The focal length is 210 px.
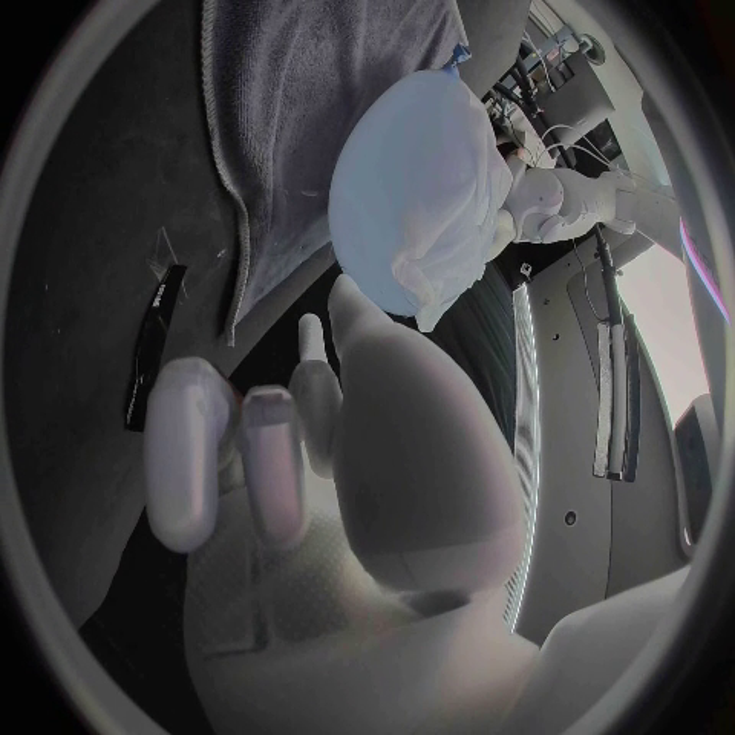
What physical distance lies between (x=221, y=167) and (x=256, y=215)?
0.042 meters

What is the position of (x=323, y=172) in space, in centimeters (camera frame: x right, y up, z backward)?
(-3.6, 14.9, -16.1)

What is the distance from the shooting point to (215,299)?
0.498 ft

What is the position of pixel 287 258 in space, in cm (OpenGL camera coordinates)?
(-8.9, 10.4, -22.3)

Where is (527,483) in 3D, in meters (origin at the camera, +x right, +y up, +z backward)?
(1.090, -0.612, -1.010)

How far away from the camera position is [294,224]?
18.6cm

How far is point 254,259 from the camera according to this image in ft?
0.493

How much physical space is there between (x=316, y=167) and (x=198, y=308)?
0.461 feet

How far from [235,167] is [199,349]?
0.152m

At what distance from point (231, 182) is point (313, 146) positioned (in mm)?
75

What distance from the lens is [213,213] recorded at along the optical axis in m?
0.094

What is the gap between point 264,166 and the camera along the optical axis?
0.086 metres

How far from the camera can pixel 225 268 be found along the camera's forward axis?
0.459 feet

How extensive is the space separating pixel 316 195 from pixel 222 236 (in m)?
0.107

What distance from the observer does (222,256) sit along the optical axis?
0.128 m

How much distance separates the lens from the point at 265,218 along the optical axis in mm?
124

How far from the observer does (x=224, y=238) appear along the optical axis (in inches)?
4.61
